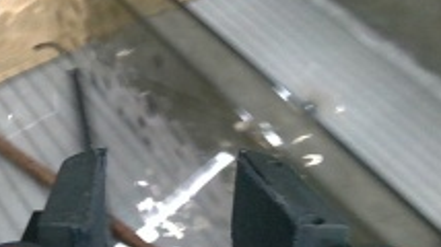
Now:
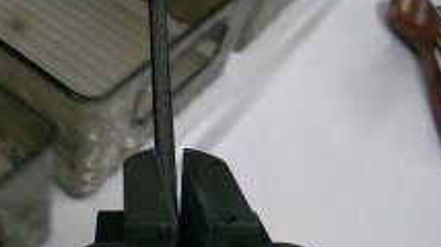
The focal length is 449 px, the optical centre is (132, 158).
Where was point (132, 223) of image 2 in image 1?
on the gripper
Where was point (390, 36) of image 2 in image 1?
out of view
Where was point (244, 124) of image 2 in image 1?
out of view
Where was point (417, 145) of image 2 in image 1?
out of view
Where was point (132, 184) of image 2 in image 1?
on the gripper
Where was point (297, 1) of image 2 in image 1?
out of view
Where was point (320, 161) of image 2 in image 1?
out of view
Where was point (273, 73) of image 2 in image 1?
out of view
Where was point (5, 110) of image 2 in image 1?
out of view
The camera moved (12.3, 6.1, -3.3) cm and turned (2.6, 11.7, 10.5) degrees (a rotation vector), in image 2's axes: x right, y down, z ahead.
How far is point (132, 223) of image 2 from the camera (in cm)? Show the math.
Match in image 1: it moves with the camera, so can't triangulate
Depth by eye ≈ 7.7 cm
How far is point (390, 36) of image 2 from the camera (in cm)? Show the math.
Match in image 1: out of view, so can't triangulate
Depth by eye ≈ 36.3 cm
